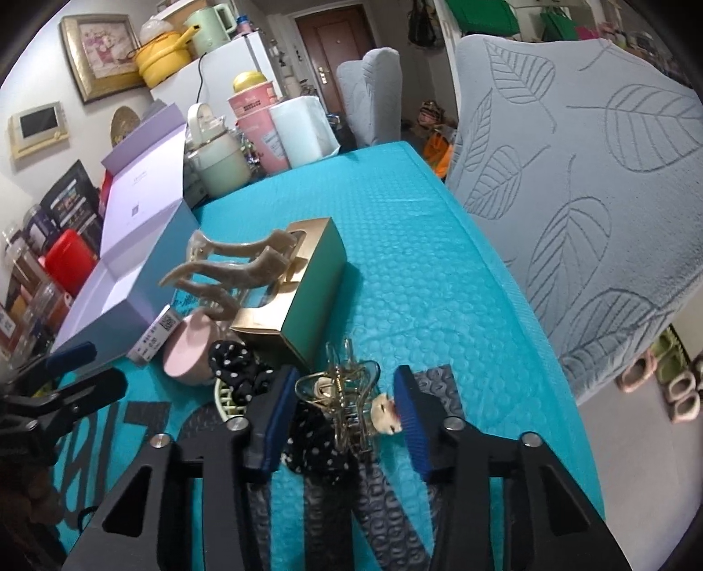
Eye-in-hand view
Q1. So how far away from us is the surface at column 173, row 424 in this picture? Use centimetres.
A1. The surface at column 173, row 424 is at a depth of 15.3 centimetres.

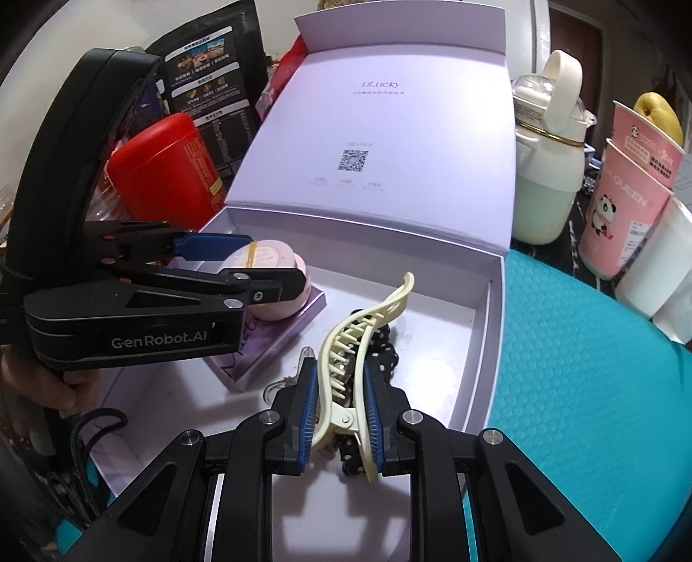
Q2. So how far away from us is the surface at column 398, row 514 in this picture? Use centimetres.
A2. The surface at column 398, row 514 is at a depth of 10.4 centimetres.

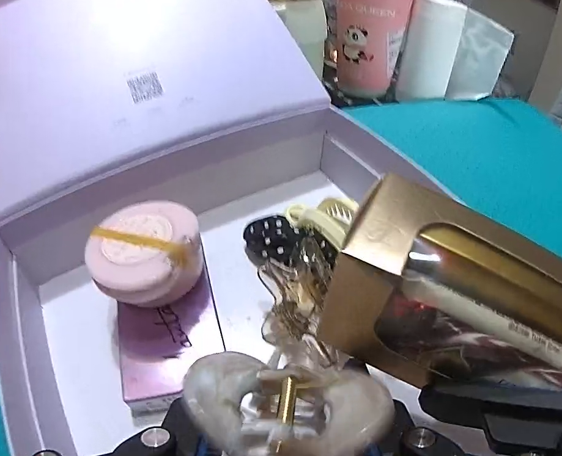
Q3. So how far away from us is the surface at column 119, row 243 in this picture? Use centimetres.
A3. The surface at column 119, row 243 is at a depth of 15.3 centimetres.

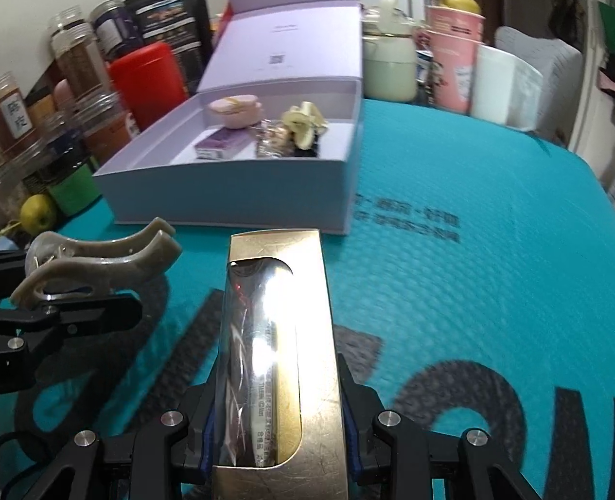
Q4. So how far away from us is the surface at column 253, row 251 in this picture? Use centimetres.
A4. The surface at column 253, row 251 is at a depth of 11.0 centimetres.

